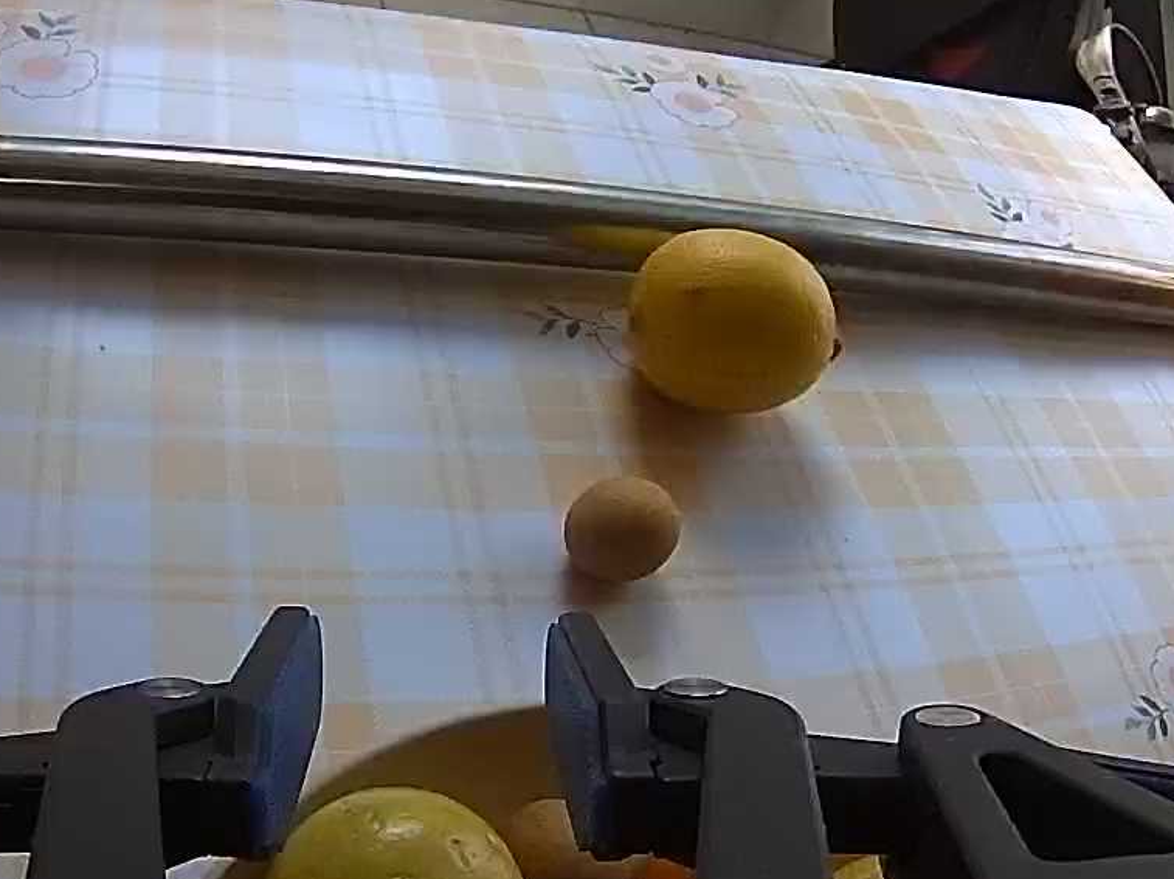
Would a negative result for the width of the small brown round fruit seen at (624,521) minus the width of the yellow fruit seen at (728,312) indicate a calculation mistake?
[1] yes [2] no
[2]

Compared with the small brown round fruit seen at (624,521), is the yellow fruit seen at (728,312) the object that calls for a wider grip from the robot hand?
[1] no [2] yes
[2]

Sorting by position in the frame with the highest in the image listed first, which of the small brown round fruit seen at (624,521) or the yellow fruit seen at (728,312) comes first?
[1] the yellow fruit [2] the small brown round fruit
[1]

